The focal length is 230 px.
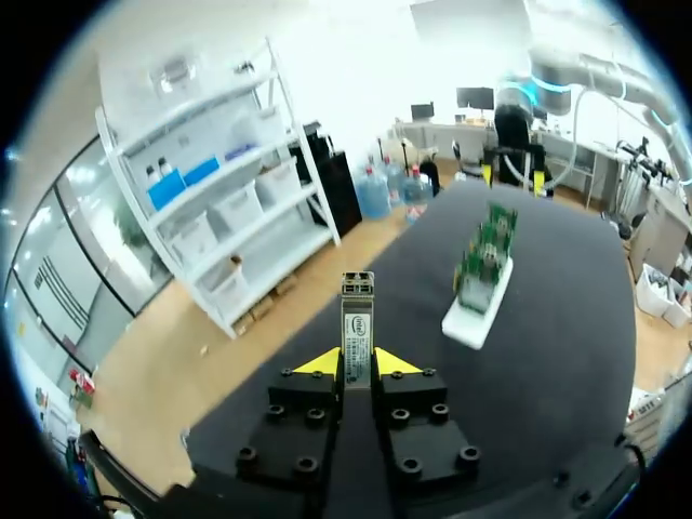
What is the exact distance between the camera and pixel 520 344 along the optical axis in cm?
29.6

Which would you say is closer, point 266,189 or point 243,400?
point 243,400

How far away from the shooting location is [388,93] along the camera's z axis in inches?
90.42

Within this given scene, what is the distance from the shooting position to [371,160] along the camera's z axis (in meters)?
2.27

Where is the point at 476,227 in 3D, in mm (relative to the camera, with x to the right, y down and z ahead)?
(323, -100, 550)

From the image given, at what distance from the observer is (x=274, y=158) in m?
1.71

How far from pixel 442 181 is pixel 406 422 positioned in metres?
2.82

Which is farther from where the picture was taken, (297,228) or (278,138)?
(297,228)

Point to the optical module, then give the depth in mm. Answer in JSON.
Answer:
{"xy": [356, 321], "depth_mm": 101}

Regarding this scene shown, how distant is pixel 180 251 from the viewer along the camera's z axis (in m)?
1.04

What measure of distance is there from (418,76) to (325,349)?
11.616 ft

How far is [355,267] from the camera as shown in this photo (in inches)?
66.40

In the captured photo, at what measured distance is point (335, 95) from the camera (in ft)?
6.10

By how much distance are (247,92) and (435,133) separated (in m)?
2.61

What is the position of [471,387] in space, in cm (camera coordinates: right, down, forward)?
(17.5, 18.7, 27.6)

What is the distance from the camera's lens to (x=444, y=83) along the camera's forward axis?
85.93 inches

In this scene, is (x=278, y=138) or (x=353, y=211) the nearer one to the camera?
(x=278, y=138)

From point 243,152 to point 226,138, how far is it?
0.37m
